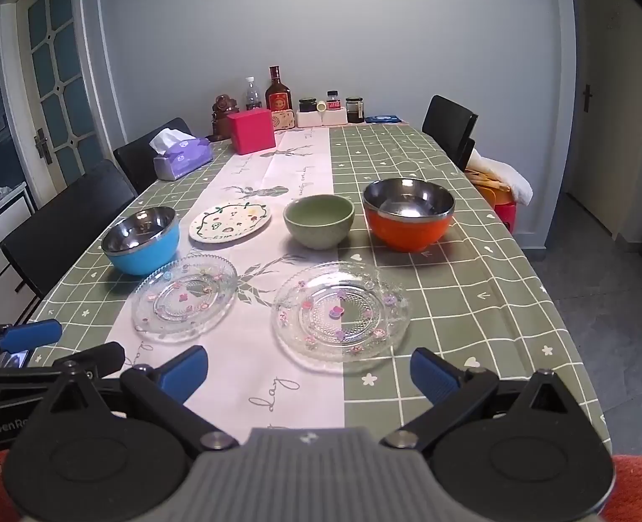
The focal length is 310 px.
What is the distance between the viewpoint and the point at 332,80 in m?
1.09

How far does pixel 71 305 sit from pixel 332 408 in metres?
0.43

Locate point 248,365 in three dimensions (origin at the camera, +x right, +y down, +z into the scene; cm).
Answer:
(-7.1, 10.3, 29.2)

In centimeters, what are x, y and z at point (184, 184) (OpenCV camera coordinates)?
(-35.0, -20.0, 74.2)

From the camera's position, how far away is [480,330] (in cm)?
30.2

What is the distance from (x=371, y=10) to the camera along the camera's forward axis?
0.92 metres

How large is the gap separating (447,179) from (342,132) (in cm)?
49.1

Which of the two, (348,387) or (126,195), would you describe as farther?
(126,195)

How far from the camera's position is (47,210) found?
0.49 m

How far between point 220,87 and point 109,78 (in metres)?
0.59

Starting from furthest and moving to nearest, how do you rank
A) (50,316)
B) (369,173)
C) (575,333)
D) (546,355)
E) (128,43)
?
(575,333) → (128,43) → (369,173) → (50,316) → (546,355)

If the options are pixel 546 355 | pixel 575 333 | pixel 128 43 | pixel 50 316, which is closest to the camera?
pixel 546 355

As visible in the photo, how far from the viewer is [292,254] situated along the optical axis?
44.1 cm

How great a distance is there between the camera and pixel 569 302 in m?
1.23

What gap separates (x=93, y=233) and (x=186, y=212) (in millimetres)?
262

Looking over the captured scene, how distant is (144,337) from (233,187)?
16.90 inches

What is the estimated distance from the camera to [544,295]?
0.33 m

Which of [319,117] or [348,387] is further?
[319,117]

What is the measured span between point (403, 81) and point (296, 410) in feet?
4.07

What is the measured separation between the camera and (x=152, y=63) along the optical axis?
3.338ft

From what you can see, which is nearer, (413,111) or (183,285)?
(183,285)

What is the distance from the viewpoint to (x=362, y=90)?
1116mm

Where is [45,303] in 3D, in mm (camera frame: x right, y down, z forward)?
(-481, 69, 390)
